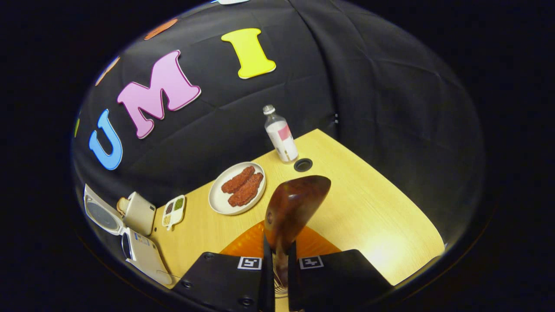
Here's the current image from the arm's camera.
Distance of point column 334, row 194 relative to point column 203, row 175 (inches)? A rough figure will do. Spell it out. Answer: Twenty-two inches.
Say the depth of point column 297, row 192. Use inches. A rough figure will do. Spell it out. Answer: Three inches.
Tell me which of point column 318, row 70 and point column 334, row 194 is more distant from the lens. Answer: Point column 318, row 70.
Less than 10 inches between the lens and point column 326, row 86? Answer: Nope.
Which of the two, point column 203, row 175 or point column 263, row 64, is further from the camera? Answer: Point column 203, row 175.
